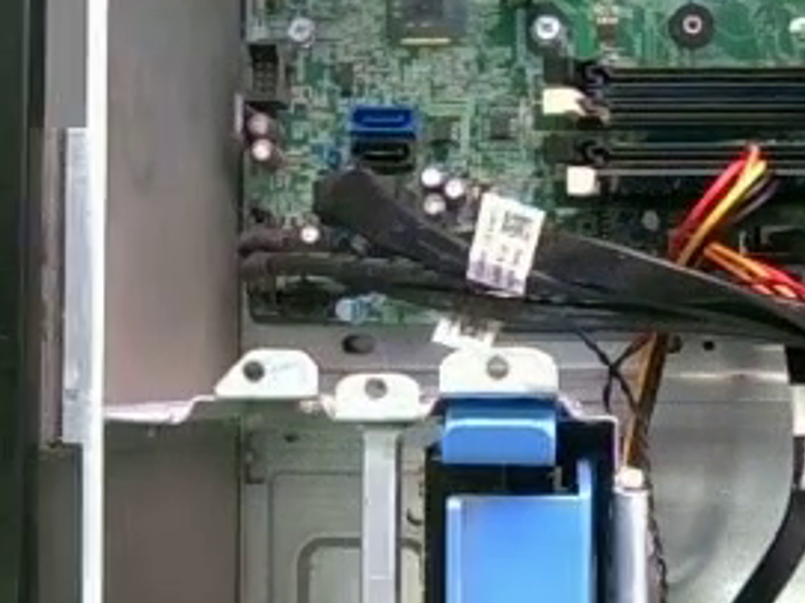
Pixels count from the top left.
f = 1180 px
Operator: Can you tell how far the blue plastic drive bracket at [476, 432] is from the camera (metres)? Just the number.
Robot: 0.169
